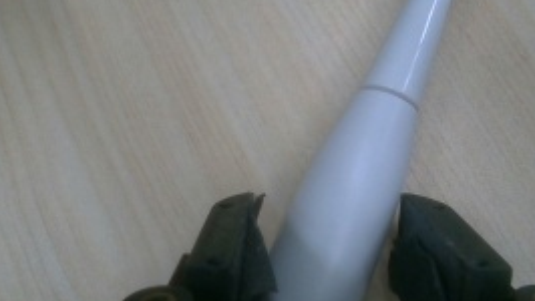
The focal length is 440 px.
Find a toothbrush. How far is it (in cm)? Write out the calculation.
Location: (326, 247)
Edges: (302, 185), (388, 222)
Size in the image = √((388 − 302)² + (222 − 185)²) = 94 px
Physical size ≈ 1.9 cm
Depth = focal length × physical size ÷ size in the image = 440 × 1.9 ÷ 94 = 8.9 cm
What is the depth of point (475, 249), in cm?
7.3
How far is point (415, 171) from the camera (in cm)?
12.0
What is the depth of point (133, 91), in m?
0.131
